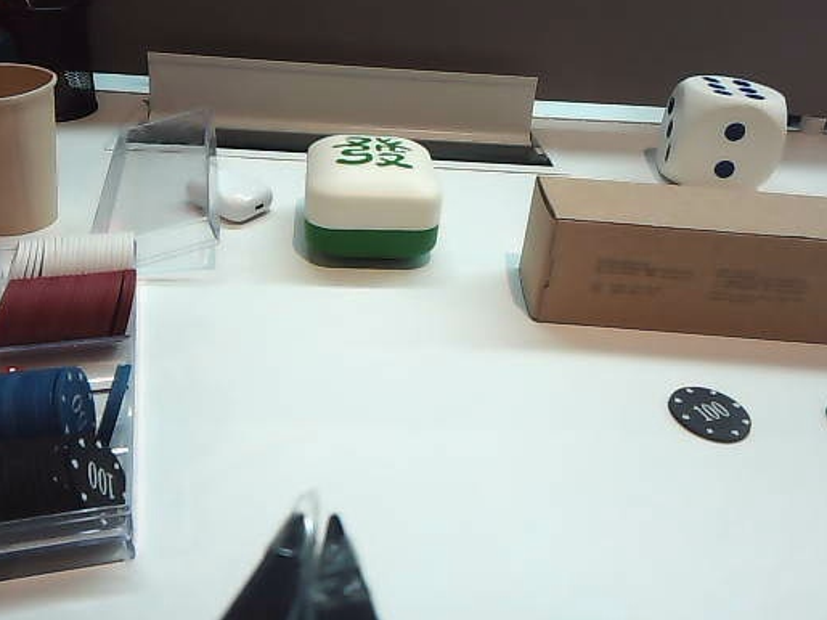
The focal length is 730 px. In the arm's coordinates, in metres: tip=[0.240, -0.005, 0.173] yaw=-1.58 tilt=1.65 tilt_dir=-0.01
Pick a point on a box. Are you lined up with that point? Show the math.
Box: pixel (707, 262)
Spot straight below the gripper: below the picture
Error right in the picture ≈ 0.191 m
Error up in the picture ≈ 0.297 m
Picture right, in the arm's axes = (cos(yaw), sin(yaw)) = (cos(-1.58), sin(-1.58)) = (-0.009, -1.000)
Picture up, in the arm's axes = (-sin(yaw), cos(yaw)) = (1.000, -0.009)
Move = error right × picture right + error up × picture up = 0.191 × (-0.009, -1.000) + 0.297 × (1.000, -0.009) = (0.295, -0.194) m
New position = tip + move = (0.240, -0.005) + (0.295, -0.194) = (0.535, -0.199) m
Length of the move = √(0.295² + (-0.194)²) = 0.353 m
Lined up (within 0.02 m)? 0.353 ≥ 0.02, so no
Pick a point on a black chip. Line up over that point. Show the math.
Black chip: pixel (707, 413)
Spot straight below the gripper: below the picture
Error right in the picture ≈ 0.174 m
Error up in the picture ≈ 0.226 m
Picture right, in the arm's axes = (cos(yaw), sin(yaw)) = (cos(-1.58), sin(-1.58)) = (-0.009, -1.000)
Picture up, in the arm's axes = (-sin(yaw), cos(yaw)) = (1.000, -0.009)
Move = error right × picture right + error up × picture up = 0.174 × (-0.009, -1.000) + 0.226 × (1.000, -0.009) = (0.224, -0.176) m
New position = tip + move = (0.240, -0.005) + (0.224, -0.176) = (0.464, -0.181) m
Length of the move = √(0.224² + (-0.176)²) = 0.285 m
Lined up to begin with (within 0.02 m)? 0.285 ≥ 0.02, so no
